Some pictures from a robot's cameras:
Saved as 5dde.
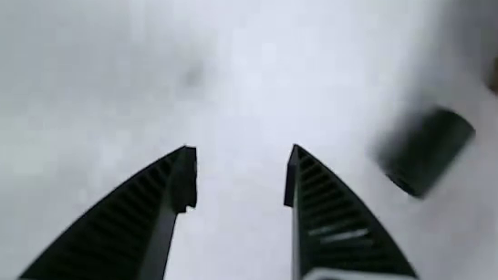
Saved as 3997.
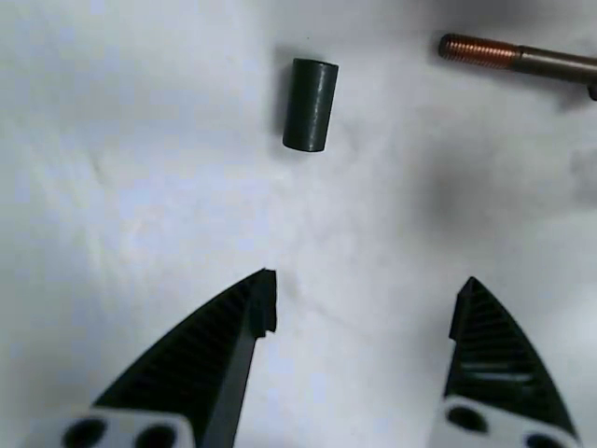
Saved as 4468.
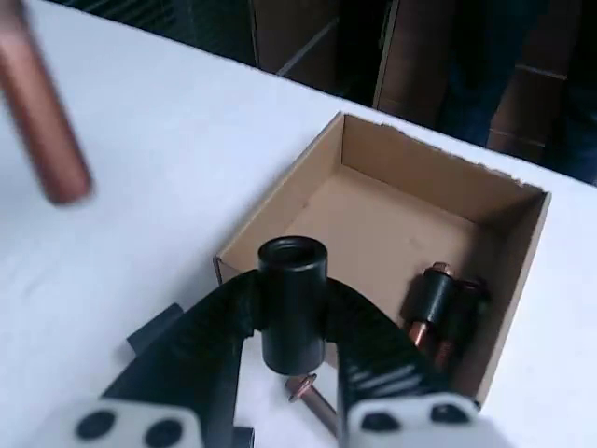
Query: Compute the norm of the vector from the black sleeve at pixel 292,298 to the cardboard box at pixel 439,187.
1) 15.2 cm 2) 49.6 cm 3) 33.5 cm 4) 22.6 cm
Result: 4
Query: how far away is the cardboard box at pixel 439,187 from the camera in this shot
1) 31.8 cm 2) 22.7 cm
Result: 1
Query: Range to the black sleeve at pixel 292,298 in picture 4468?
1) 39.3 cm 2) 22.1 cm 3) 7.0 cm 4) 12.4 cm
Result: 4
